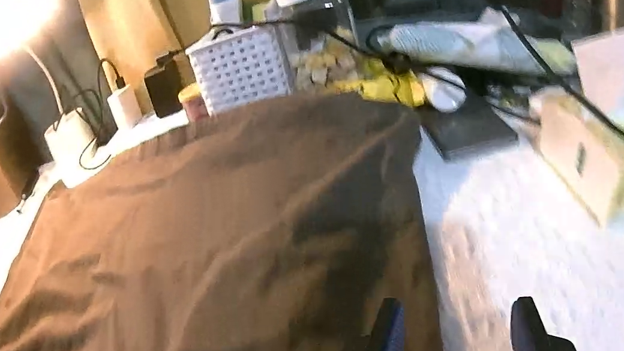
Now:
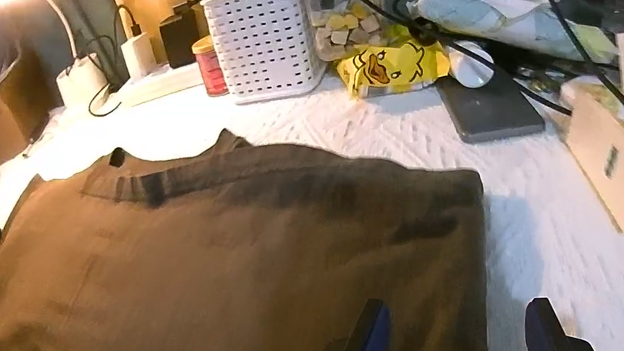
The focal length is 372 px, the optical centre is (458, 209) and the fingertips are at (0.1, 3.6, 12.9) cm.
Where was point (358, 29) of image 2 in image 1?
[336, 66]
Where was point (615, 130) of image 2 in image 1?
[581, 131]
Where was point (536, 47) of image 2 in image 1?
[502, 67]
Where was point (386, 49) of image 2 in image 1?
[364, 83]
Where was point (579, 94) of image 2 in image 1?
[545, 104]
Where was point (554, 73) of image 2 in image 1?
[521, 88]
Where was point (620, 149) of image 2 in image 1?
[587, 147]
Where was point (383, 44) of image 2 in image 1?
[360, 78]
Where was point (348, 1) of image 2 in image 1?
[324, 41]
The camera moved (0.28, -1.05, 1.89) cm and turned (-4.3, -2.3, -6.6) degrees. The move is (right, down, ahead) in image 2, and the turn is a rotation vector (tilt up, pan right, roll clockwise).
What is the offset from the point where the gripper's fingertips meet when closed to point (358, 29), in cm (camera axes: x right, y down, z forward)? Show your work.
Match in image 1: (336, 66)
Lens distortion: large, but it mostly cancels out here
With the camera's turn undone = (336, 66) rotated by (4.3, 2.3, 6.6) degrees = (368, 22)
Disparity in x = 368 − 358 = 10 px
Pixels from centre = 368 − 458 = -90 px
Depth = (focal length × move right − pixels from centre × move ahead) ÷ disparity = (372 × 0.28 − (-90) × 1.89) ÷ 10 = (104.16 − (-170.1)) ÷ 10 = 274.26 ÷ 10 = 27.4 cm
Right of the camera ≈ -8.3 cm
Down from the camera ≈ -14.9 cm
From the fingertips = (right, down, depth) − fingertips = (-8.3, -14.9, 27.4) − (0.1, 3.6, 12.9) = (-8.4, -18.5, 14.5) cm
Between the fingers? no
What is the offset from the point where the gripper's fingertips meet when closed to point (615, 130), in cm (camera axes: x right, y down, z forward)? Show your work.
Match in image 1: (581, 131)
Lens distortion: too large to triangulate
Depth by eye ≈ 18.5 cm
Right of the camera ≈ 8.5 cm
Down from the camera ≈ -4.3 cm
From the fingertips = (right, down, depth) − fingertips = (8.5, -4.3, 18.5) − (0.1, 3.6, 12.9) = (8.4, -7.9, 5.6) cm
Between the fingers? no
